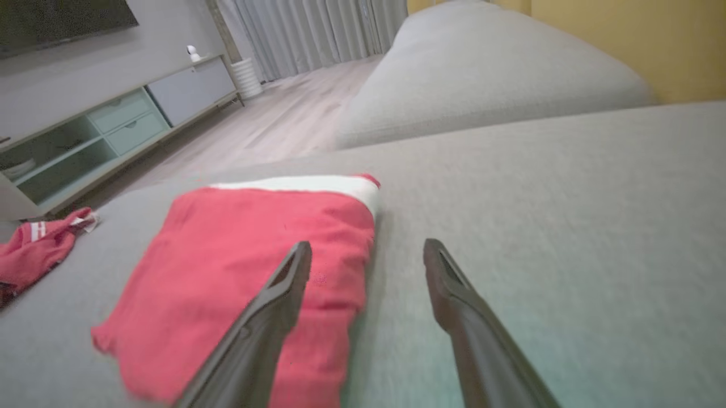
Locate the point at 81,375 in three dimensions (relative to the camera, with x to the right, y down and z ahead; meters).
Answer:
(-0.199, 0.105, 0.186)

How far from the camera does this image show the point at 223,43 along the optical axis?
2.949 meters

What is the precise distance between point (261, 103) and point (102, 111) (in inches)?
51.62

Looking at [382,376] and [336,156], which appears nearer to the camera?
[382,376]

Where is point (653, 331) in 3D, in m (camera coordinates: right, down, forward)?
(0.128, 0.046, 0.117)

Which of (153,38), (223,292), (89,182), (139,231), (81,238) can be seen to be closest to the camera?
(223,292)

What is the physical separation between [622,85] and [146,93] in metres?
2.506

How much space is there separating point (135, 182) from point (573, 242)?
2354 millimetres

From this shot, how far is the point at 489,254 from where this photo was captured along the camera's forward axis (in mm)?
168

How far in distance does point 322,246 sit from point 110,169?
7.213ft

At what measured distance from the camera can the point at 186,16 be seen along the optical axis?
2.575 m

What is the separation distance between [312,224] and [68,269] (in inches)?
13.76

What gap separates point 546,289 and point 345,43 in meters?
3.760

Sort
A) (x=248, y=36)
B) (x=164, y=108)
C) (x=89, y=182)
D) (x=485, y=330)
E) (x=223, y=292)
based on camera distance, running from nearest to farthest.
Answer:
(x=485, y=330), (x=223, y=292), (x=89, y=182), (x=164, y=108), (x=248, y=36)

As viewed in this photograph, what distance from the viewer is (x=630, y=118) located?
0.853 feet

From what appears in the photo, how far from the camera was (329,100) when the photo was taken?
213.2cm

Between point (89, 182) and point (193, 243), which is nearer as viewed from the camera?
point (193, 243)

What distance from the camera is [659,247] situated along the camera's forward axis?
0.144 meters

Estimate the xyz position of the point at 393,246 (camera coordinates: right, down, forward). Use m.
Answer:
(0.020, 0.014, 0.193)

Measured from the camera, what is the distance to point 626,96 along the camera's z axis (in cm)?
40.3

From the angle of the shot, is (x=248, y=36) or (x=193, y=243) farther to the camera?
(x=248, y=36)

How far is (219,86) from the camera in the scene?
8.188ft

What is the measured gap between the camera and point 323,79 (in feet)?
9.230
